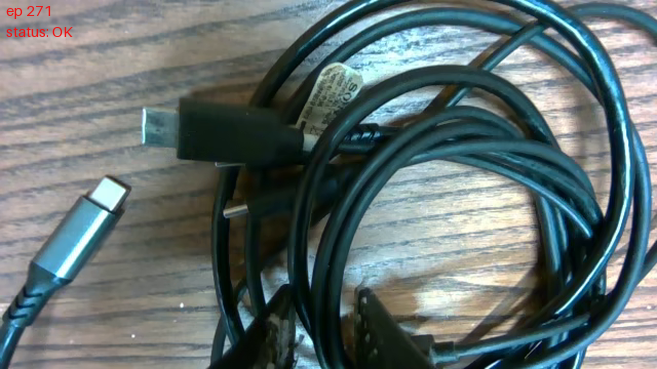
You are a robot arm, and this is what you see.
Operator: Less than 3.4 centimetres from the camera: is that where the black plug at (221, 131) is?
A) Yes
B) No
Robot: B)
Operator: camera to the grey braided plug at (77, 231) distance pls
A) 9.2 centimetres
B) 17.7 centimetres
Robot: A)
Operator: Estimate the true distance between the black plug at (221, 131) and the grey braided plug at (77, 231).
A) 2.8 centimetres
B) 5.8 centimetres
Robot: B)
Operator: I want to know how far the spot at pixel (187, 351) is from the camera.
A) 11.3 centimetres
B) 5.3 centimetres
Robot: A)
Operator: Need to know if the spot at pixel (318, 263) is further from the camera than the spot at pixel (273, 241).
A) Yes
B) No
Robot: B)
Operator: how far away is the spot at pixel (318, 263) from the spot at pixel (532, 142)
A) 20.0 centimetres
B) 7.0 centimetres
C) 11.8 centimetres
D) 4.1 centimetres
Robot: B)
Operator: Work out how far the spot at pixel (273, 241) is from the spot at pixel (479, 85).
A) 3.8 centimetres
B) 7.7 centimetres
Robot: B)
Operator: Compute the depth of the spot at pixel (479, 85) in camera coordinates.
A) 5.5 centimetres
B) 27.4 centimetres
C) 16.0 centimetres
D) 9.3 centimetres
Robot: D)
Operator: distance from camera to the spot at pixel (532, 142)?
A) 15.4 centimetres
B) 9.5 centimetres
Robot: B)
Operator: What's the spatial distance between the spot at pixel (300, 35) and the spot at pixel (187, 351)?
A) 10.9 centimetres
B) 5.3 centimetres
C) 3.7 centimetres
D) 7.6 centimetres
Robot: A)
